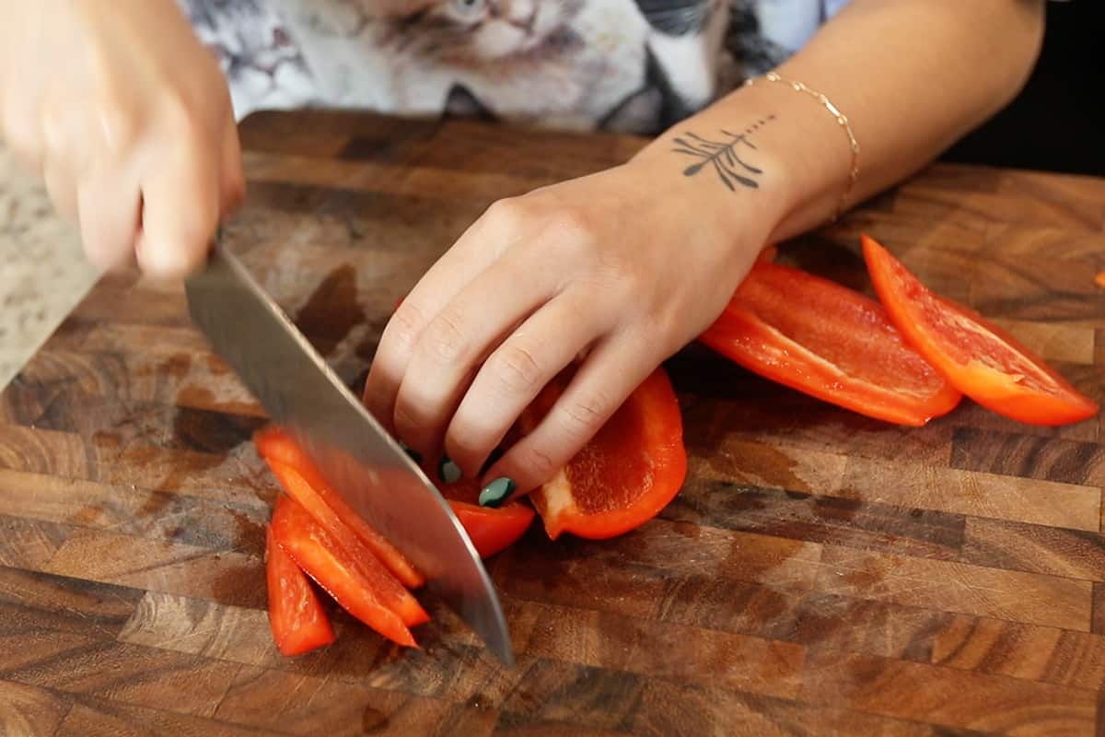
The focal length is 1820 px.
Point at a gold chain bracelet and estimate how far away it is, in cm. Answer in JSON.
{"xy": [839, 121], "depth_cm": 72.9}
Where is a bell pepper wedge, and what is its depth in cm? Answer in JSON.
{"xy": [829, 347], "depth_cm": 70.2}
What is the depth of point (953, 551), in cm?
62.4
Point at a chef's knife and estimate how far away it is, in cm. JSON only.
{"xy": [342, 438], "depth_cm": 61.7}
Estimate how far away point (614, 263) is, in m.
0.635
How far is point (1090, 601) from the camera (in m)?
0.607
